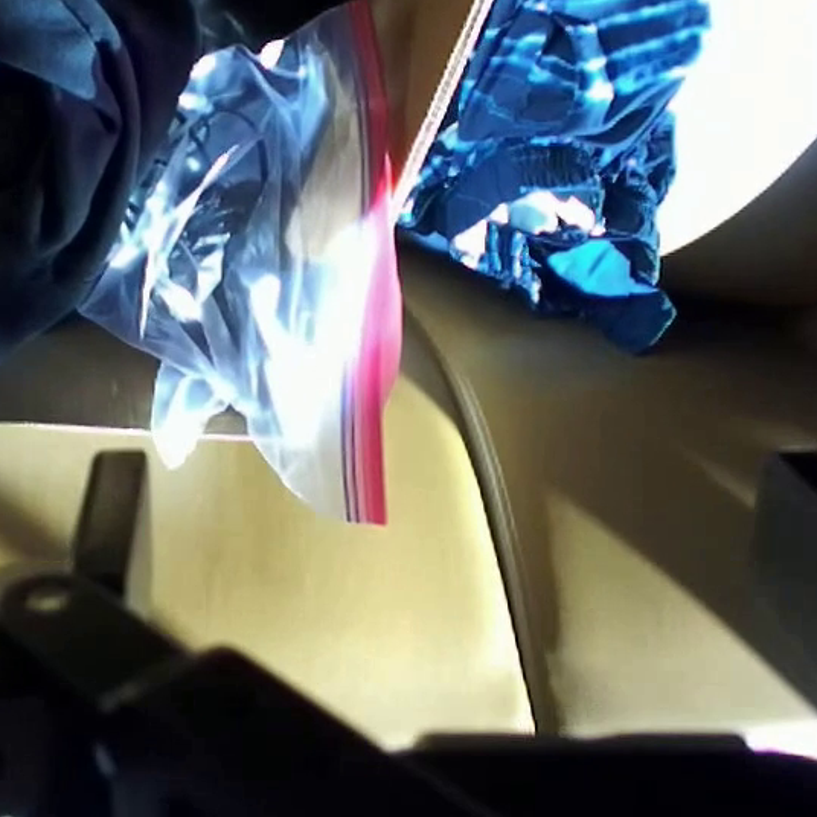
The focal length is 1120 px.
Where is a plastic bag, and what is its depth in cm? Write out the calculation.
Location: (246, 288)
Opposite edges: (100, 278), (395, 259)
Size in the image = √((395 − 100)² + (278 − 259)²) = 296 px
True size ≈ 16.3 cm
Distance from the camera = focal length × true size ÷ size in the image = 1120 × 16.3 ÷ 296 = 61.7 cm
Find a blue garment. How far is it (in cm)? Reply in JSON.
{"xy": [551, 166], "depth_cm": 91.7}
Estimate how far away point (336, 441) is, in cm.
59.0
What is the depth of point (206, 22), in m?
0.615
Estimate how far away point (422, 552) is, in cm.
80.7
